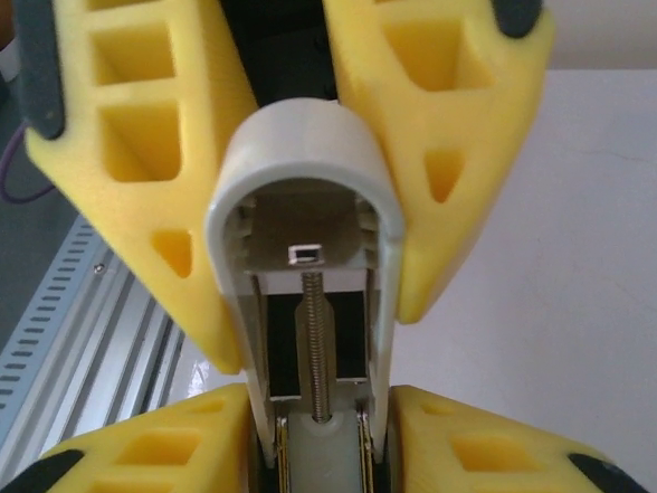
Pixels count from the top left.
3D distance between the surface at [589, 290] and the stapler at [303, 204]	400 mm.
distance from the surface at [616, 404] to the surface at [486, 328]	102 mm.
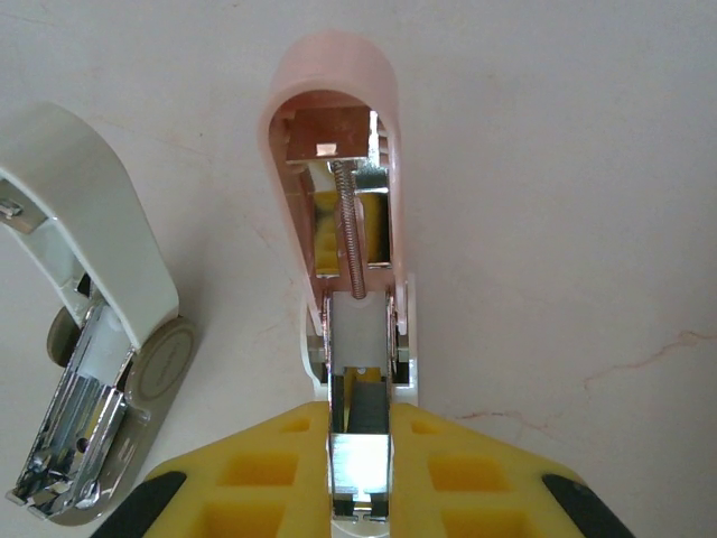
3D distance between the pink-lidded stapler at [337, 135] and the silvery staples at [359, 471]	70 mm.
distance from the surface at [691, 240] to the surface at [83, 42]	201 mm.
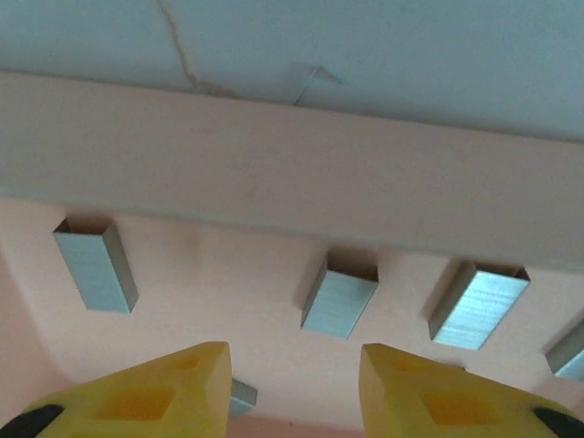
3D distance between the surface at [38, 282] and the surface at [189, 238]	51 mm.
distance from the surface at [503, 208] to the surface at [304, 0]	46 mm.
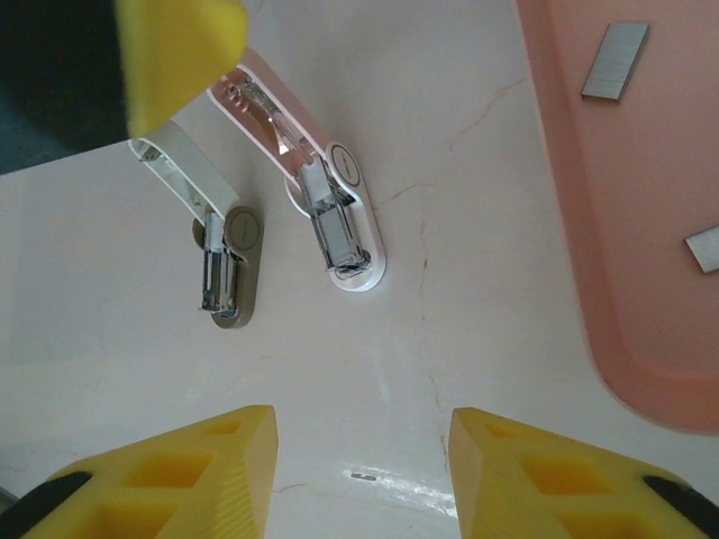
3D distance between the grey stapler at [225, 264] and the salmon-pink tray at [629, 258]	179 mm.
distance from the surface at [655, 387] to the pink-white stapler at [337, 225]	130 mm.
